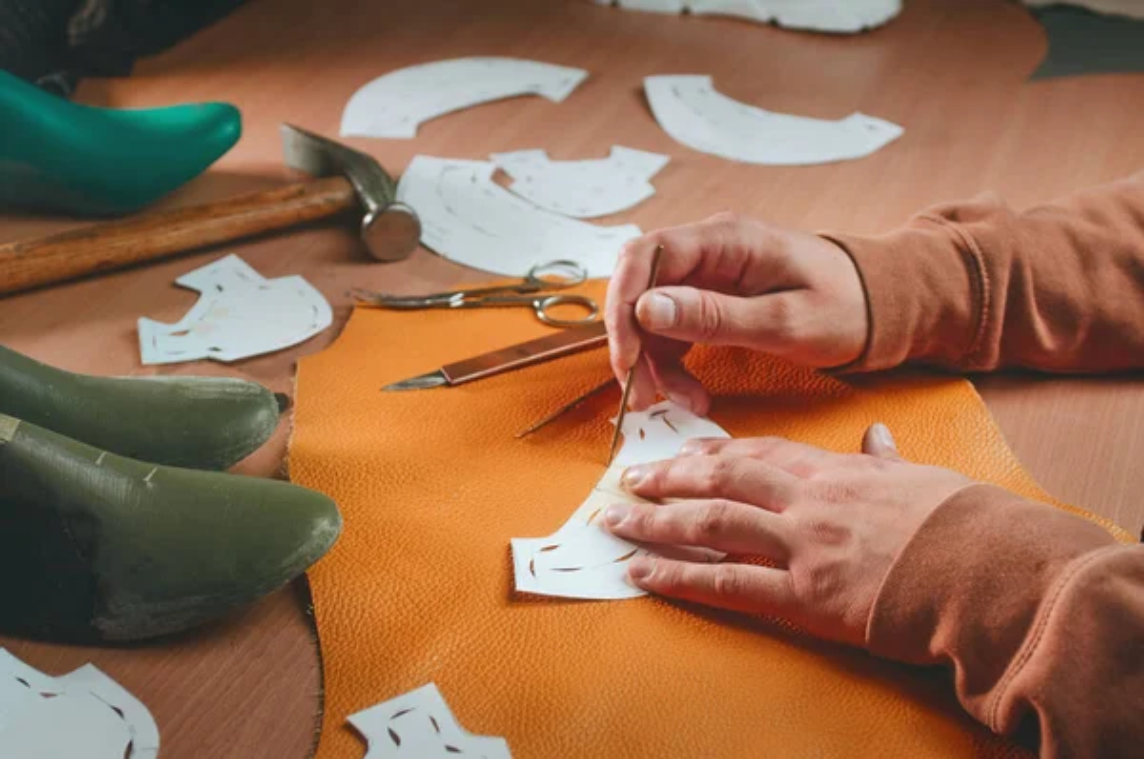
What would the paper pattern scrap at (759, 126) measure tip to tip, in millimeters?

around 169 mm

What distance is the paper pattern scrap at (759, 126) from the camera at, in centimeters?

I'd estimate 113.1 cm.

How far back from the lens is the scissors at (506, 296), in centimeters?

Looks like 91.6 cm.

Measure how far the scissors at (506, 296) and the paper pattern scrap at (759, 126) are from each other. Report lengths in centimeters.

Somewhere around 29.9 cm.

